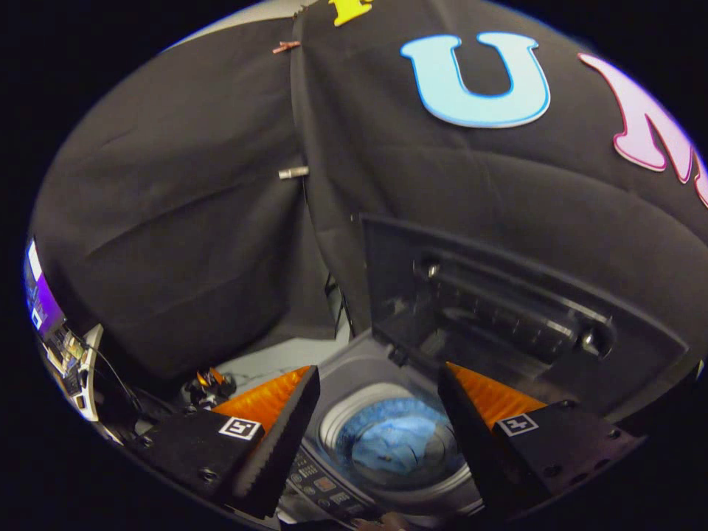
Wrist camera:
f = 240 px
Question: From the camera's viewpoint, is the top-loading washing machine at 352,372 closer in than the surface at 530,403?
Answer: nope

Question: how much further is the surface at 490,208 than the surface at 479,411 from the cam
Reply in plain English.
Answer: Close to 35.7 cm.

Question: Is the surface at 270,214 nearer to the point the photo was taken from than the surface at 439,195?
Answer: nope

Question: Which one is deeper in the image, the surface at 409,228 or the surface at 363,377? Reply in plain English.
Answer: The surface at 363,377.

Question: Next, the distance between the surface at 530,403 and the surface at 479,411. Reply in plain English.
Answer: They're about 2.8 cm apart.

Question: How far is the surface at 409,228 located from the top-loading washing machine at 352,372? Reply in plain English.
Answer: Around 25.9 cm.

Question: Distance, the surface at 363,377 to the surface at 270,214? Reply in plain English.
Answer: I'd say 71.9 cm.

